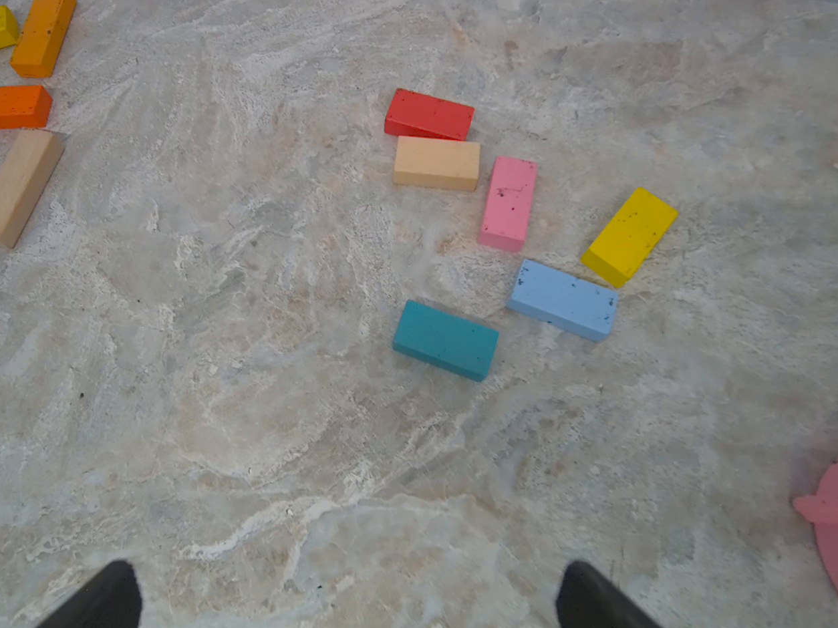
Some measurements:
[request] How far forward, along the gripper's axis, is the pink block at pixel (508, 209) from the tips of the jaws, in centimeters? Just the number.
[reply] 24.7
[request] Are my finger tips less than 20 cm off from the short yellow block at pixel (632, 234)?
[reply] No.
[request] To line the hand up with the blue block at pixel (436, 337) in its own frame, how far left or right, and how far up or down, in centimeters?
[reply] right: 5.0; down: 4.1
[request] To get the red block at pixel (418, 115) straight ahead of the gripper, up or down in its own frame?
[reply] up
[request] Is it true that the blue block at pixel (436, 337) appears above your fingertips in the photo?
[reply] Yes.
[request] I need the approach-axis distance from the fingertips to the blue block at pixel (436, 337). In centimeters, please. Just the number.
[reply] 18.6
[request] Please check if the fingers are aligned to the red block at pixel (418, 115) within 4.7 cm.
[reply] No.
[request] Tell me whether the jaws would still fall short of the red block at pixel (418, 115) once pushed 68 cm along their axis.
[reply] No.
